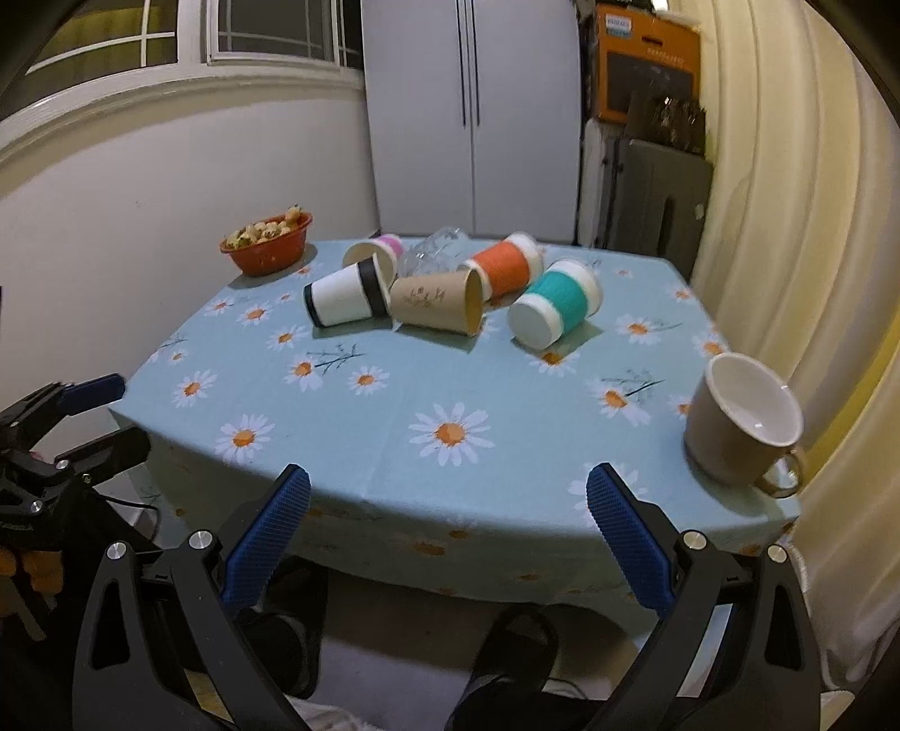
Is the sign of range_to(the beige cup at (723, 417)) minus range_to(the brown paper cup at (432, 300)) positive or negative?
negative
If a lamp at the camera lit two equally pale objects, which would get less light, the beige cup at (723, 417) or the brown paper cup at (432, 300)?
the brown paper cup
